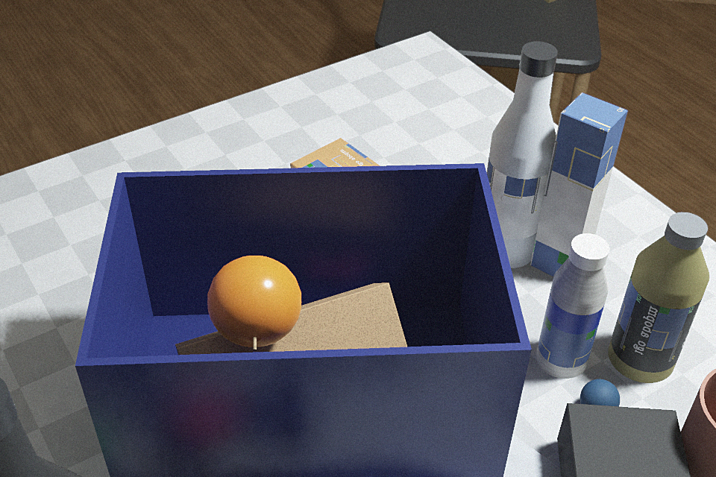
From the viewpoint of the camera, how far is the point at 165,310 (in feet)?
2.756

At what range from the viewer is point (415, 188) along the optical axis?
756 mm

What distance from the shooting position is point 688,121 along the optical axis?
93.08 inches

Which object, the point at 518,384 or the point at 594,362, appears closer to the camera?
the point at 518,384

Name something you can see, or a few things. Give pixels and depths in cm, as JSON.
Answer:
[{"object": "bottle", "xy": [661, 302], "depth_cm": 73.4}]

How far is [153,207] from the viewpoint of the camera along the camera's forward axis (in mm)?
754

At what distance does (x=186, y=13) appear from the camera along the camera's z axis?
8.989 ft

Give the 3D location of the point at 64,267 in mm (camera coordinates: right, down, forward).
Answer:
(-290, 28, 897)

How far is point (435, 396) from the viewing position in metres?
0.633

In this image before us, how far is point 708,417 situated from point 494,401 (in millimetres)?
160

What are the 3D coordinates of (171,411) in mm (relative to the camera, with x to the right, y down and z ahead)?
(-129, 120, 628)

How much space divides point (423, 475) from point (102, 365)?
0.864 feet

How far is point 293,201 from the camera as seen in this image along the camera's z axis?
75.8cm

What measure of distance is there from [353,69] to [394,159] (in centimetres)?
19.1

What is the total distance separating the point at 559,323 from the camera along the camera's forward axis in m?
0.763

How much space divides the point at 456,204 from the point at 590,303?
137mm

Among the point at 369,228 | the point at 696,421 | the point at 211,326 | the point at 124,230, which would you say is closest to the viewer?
the point at 696,421

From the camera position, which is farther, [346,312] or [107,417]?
[346,312]
